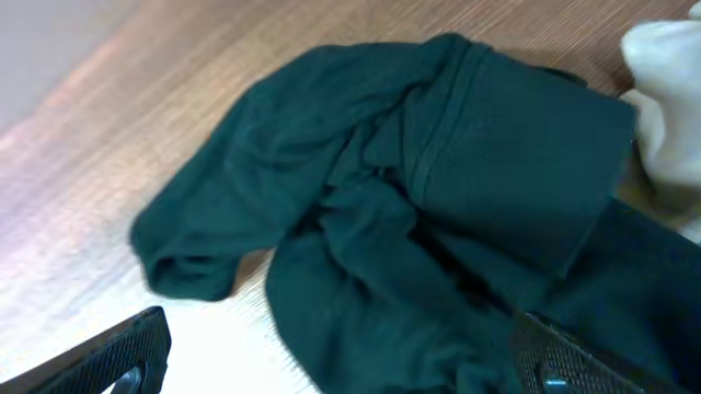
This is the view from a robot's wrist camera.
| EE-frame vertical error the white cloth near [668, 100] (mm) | 43 up |
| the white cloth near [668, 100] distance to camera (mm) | 169 |
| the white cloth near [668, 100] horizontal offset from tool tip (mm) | 154 right |
